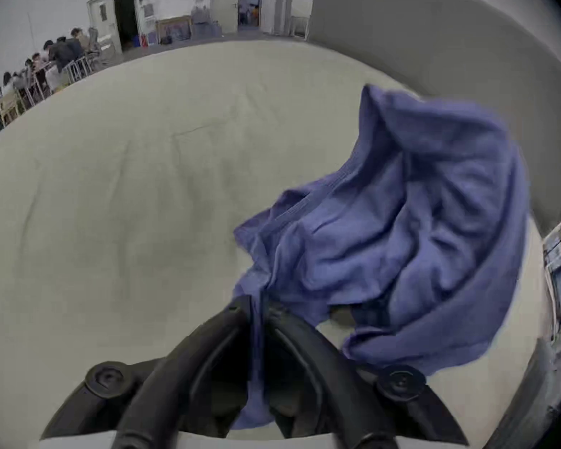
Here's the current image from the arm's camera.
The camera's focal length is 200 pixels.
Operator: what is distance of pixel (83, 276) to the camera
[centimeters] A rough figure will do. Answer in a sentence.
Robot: Relative to the camera, pixel (83, 276) sits at a depth of 12cm.
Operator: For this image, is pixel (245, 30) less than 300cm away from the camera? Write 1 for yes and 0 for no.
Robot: 0
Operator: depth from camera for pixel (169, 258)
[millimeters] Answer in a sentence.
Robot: Pixel (169, 258) lies at roughly 146mm from the camera.
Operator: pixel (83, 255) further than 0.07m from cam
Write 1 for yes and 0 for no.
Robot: 1
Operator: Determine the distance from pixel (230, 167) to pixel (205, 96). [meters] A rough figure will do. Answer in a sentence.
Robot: A straight line from pixel (230, 167) to pixel (205, 96) would be 0.21m long.
